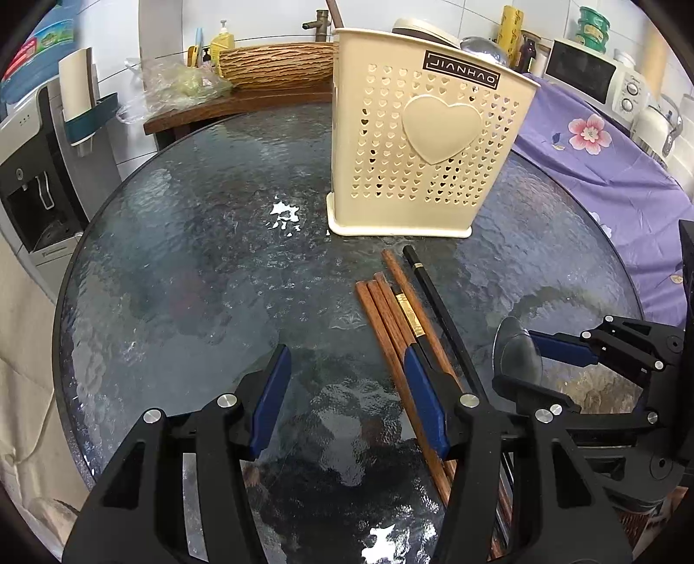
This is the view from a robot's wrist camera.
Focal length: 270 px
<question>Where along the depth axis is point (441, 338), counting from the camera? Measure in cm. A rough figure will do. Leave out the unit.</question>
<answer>16</answer>
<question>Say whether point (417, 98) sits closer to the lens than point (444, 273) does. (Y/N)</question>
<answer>Y</answer>
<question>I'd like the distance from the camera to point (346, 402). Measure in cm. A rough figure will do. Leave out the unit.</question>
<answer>13</answer>
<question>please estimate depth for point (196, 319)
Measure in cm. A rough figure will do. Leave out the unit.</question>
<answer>16</answer>
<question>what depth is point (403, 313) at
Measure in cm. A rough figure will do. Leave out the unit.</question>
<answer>17</answer>
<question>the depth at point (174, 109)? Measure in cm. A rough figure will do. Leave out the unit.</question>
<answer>50</answer>
